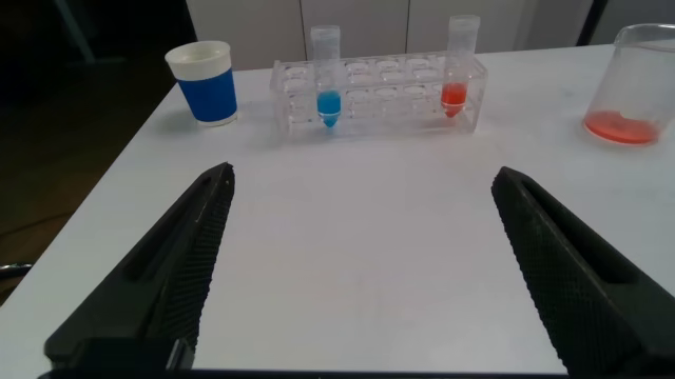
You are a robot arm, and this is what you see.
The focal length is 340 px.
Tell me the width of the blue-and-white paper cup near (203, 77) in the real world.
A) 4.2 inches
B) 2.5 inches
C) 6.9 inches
B)
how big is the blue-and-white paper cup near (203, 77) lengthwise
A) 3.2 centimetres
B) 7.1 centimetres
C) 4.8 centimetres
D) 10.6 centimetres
D)
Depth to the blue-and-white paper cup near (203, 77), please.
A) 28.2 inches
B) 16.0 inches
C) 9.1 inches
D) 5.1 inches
B)
